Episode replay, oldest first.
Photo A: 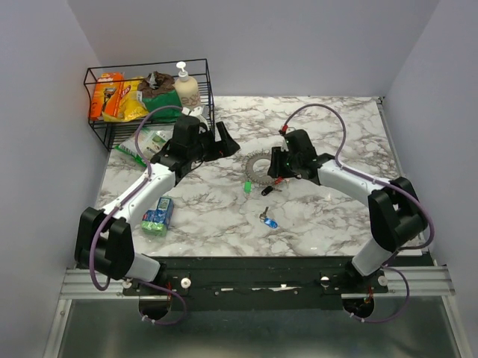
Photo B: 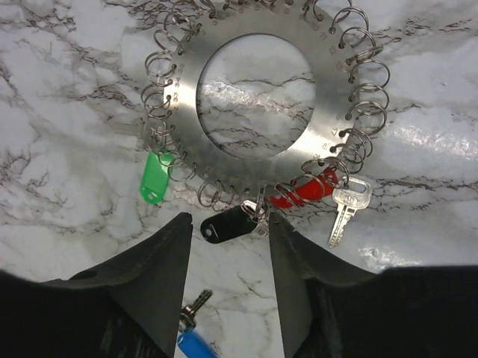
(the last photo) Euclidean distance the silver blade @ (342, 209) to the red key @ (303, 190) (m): 0.03
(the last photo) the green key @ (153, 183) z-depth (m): 0.24
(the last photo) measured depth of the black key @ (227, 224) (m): 0.22
